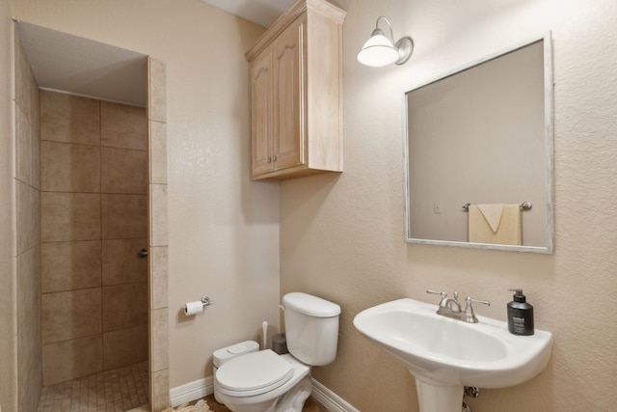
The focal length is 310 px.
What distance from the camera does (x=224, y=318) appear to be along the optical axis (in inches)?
85.8

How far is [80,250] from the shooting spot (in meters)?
2.40

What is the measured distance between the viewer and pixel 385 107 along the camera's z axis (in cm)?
159

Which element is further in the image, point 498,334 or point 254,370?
point 254,370

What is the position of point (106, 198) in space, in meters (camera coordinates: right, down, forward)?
(-1.67, -0.06, 2.52)

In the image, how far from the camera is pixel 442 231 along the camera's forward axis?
4.45 feet

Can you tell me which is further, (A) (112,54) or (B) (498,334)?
(A) (112,54)

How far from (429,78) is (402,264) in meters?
0.89

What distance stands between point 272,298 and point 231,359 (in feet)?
2.07

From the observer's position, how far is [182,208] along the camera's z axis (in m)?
2.01

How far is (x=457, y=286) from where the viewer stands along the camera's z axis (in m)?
1.29

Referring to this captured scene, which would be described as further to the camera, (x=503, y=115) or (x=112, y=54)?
(x=112, y=54)

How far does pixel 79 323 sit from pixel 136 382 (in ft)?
2.12

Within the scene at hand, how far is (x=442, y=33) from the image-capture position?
53.1 inches

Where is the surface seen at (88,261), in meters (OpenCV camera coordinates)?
(-1.75, 0.44, 2.42)

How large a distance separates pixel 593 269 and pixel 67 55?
2750 mm

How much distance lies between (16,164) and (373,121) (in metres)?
1.85

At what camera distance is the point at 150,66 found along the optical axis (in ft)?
6.17

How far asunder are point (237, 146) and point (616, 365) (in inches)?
85.6

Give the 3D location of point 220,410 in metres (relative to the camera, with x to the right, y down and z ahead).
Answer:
(-0.56, 1.30, 1.94)

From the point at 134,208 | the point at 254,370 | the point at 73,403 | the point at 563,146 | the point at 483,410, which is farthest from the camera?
the point at 134,208

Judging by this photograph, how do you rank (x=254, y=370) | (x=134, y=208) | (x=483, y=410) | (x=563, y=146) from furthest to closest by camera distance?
1. (x=134, y=208)
2. (x=254, y=370)
3. (x=483, y=410)
4. (x=563, y=146)

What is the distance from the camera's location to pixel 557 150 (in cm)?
103
